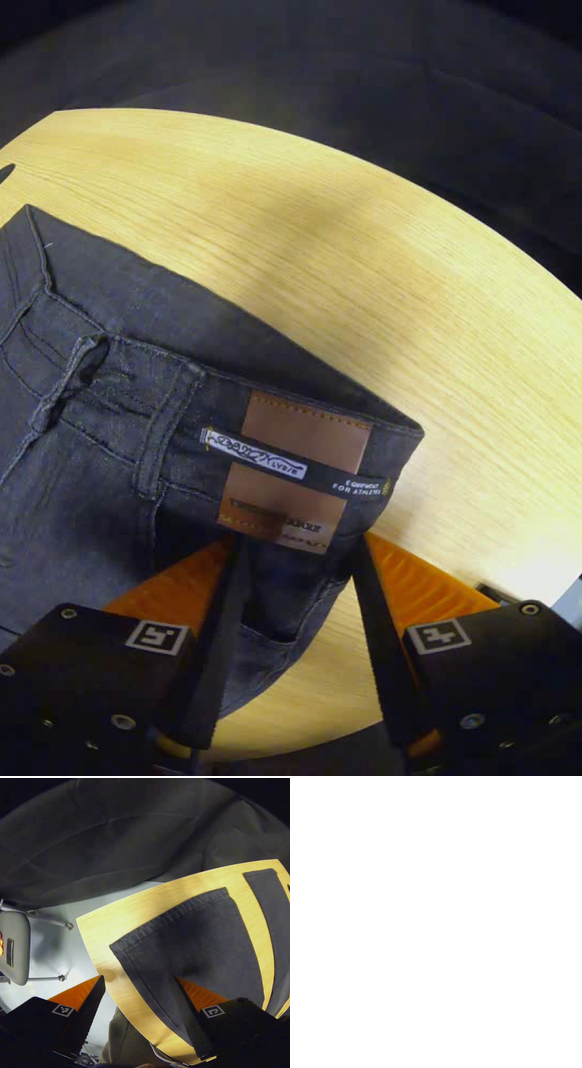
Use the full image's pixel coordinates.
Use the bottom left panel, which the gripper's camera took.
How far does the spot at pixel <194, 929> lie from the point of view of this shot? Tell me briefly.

Roughly 17.8 centimeters.

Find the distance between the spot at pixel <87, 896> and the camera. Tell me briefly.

Its depth is about 92.5 centimeters.

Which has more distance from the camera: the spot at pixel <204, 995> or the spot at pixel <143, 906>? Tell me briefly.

The farther one is the spot at pixel <143, 906>.

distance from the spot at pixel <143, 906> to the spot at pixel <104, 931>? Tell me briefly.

Estimated: 6.9 centimeters.

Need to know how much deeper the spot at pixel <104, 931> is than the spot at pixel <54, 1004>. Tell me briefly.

12.1 centimeters, approximately.

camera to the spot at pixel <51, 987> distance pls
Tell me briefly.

Its depth is about 86.4 centimeters.

